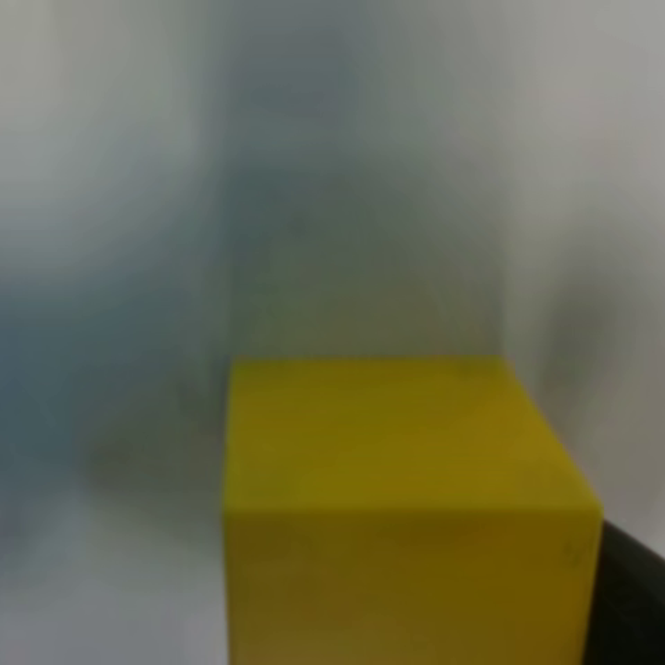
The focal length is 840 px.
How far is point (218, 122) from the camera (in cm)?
12.7
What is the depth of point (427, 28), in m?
0.121
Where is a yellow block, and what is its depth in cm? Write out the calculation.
Position in the image: (413, 520)
Endpoints: (225, 511), (600, 511)
Size in the image = 600 - 225 = 375 px
True size ~ 4.3 cm
Distance from the camera = focal length * true size / size in the image = 840 * 4.3 / 375 = 9.6 cm
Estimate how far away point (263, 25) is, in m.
0.122
